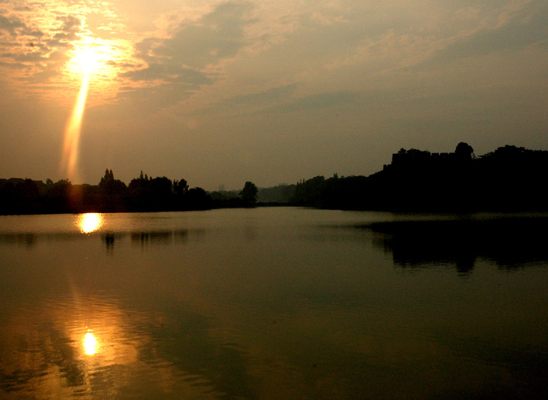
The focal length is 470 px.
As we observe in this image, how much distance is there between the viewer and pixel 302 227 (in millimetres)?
66375

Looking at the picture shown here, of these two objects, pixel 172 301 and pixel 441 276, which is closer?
pixel 172 301

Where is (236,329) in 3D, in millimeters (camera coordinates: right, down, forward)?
(-1160, 4032, 14711)

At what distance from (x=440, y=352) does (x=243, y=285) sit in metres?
11.1

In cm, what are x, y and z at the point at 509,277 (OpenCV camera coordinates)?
(1129, 373, 2273)

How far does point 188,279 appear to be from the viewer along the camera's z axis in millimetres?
23672

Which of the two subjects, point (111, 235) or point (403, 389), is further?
point (111, 235)

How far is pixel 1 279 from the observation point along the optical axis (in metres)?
24.1

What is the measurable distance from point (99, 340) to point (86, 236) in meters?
41.0

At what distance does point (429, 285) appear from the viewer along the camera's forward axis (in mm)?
21094

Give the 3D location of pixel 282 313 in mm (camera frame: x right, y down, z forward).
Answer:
(299, 3957, 16531)

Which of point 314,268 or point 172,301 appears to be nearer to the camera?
point 172,301

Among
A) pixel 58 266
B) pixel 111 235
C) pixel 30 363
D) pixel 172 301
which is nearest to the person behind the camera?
pixel 30 363

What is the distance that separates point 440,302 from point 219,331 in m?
8.59

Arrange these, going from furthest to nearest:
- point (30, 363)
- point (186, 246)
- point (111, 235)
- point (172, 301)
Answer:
point (111, 235) → point (186, 246) → point (172, 301) → point (30, 363)

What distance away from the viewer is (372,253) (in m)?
33.2

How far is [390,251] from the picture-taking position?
112 feet

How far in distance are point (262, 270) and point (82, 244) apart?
913 inches

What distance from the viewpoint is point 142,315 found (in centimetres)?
1647

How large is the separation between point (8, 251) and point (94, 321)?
2576 cm

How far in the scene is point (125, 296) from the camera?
19.6m

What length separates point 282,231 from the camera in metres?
58.9

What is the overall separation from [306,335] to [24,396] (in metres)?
7.32
